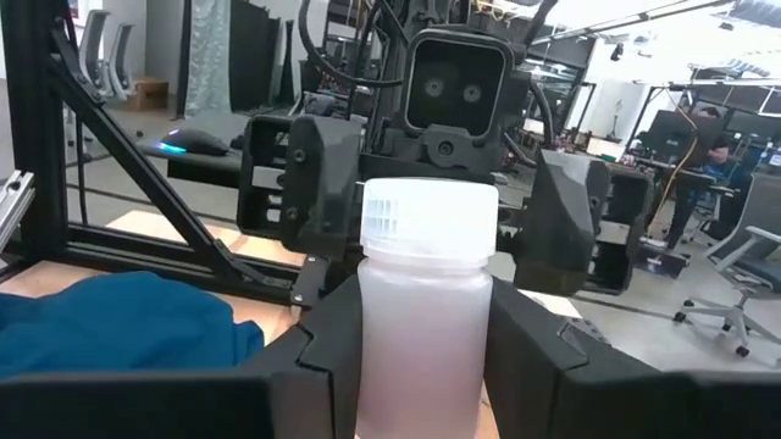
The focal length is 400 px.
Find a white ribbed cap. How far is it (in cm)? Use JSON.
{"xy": [430, 218], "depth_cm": 8.4}
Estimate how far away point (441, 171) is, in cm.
18.7
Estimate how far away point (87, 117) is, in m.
0.411
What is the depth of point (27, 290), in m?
0.408
